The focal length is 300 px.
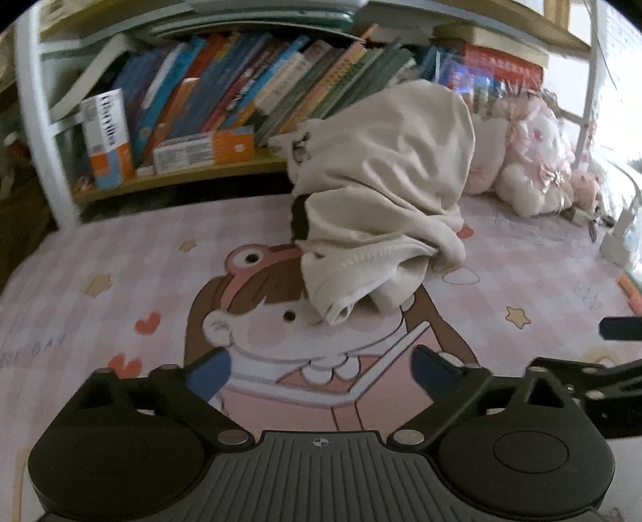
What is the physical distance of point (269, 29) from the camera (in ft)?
0.99

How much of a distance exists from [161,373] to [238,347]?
112 mm

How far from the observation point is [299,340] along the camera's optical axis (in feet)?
0.66

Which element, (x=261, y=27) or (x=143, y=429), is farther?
(x=261, y=27)

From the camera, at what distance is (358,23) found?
1.169 ft

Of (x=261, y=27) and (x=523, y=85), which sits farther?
(x=523, y=85)

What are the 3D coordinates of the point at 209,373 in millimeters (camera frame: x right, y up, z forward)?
(-45, -38, 108)

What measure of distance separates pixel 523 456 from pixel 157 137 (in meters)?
0.51

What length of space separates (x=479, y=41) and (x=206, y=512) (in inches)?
22.75

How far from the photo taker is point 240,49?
0.32 meters

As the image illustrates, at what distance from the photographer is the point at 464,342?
0.20 metres

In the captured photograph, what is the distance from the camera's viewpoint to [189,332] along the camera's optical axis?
0.20 meters

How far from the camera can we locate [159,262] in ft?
0.88

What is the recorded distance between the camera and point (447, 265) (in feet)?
0.86

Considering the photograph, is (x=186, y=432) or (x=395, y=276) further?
(x=395, y=276)

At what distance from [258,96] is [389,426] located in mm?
430

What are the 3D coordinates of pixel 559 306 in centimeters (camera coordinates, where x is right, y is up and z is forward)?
(22.8, -2.9, 22.1)

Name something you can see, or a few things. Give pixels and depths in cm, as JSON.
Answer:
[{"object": "cream garment", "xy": [385, 188], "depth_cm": 22.6}, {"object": "pink checked mat", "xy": [100, 257], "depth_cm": 28.0}]
